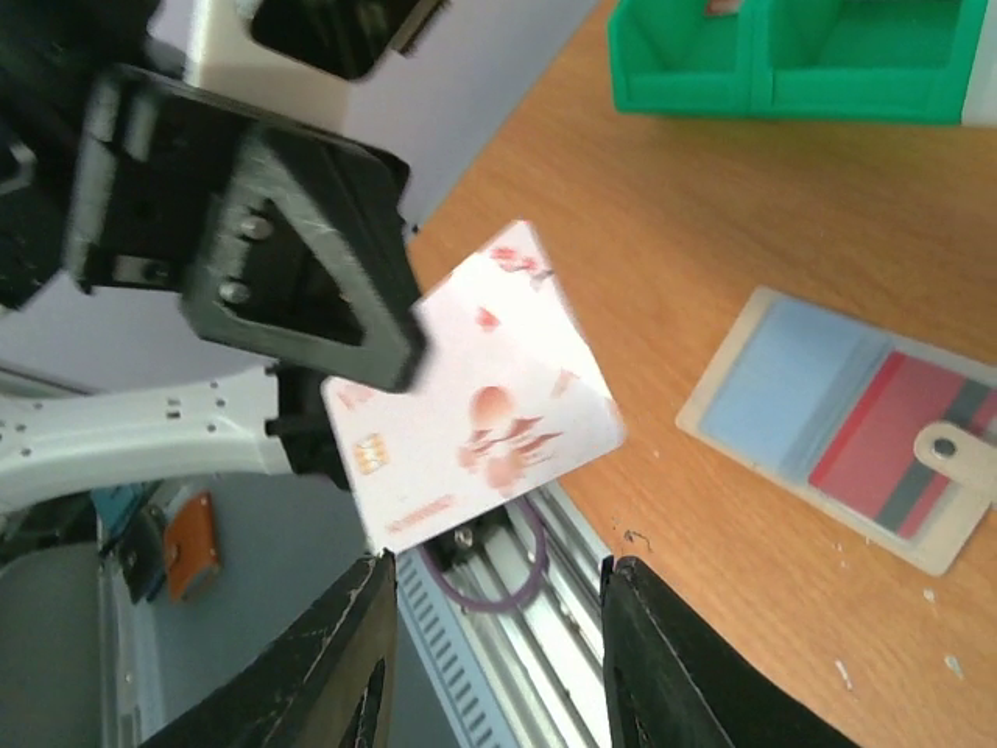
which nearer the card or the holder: card
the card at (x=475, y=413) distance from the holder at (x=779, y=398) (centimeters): 27
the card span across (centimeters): 5
